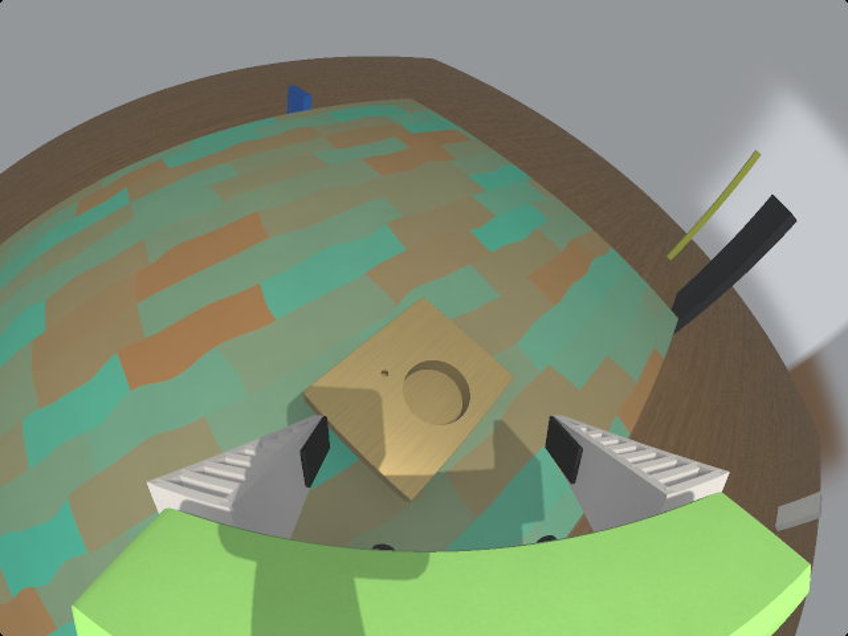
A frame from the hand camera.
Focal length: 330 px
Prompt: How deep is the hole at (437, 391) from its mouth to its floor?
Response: 1.6 cm

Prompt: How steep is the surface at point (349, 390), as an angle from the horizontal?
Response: 0 degrees

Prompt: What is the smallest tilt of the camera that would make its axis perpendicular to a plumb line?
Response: 53 degrees

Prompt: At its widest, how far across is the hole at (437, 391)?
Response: 4.8 cm

